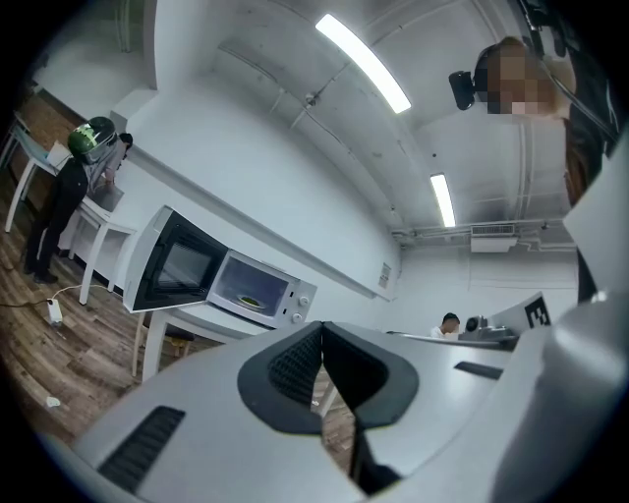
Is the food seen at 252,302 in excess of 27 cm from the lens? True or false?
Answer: true
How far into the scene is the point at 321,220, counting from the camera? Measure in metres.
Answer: 2.250 m
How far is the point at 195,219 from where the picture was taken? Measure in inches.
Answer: 55.9 in
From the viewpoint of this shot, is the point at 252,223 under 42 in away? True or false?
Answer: false
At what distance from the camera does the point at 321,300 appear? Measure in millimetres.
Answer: 2372 mm
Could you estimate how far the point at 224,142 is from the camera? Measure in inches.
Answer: 55.9 in
